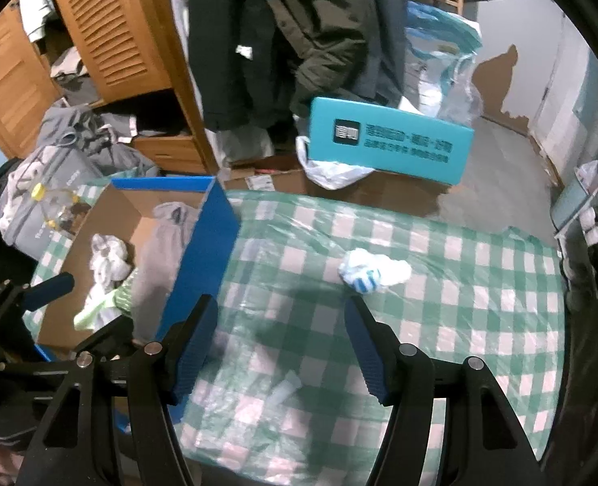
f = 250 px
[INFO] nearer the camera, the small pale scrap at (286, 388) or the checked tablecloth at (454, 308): the small pale scrap
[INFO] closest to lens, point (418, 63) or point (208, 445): point (208, 445)
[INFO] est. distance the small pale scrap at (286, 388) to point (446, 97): 22.9 in
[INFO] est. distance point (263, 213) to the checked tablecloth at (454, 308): 12.6 in
